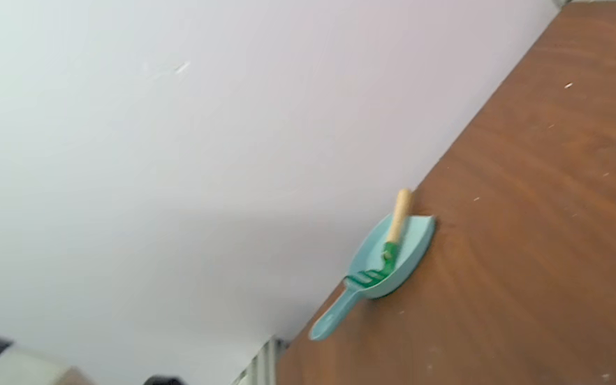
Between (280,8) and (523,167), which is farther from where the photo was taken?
(280,8)

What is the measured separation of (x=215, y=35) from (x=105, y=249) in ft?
1.024

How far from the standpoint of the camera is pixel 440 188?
2.186 feet

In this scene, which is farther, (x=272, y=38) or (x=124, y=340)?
(x=124, y=340)

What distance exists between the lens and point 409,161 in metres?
0.752

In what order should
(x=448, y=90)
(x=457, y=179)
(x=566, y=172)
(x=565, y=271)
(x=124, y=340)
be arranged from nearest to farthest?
1. (x=565, y=271)
2. (x=566, y=172)
3. (x=457, y=179)
4. (x=448, y=90)
5. (x=124, y=340)

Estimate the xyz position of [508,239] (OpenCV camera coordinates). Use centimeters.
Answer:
(21.8, 4.8, 47.6)

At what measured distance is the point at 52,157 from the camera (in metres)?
0.703

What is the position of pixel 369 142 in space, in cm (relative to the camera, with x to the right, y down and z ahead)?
(10.1, -7.2, 73.9)

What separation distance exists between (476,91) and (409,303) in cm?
36.3

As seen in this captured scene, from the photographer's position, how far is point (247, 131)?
2.355ft

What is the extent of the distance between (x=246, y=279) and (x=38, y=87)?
0.344m

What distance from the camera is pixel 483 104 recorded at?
704 mm

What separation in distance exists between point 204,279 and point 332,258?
19.0 cm

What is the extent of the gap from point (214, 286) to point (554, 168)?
53.0 cm

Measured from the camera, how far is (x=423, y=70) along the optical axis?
0.715 metres

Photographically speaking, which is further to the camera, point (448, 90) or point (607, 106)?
point (448, 90)

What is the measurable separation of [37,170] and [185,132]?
0.568ft

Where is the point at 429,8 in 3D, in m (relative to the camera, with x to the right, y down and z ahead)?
(0.185, -0.260, 0.690)

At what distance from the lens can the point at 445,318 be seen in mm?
489

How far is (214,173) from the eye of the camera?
2.397ft

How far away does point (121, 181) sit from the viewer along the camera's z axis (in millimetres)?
720

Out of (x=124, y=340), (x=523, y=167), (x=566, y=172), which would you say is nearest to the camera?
(x=566, y=172)
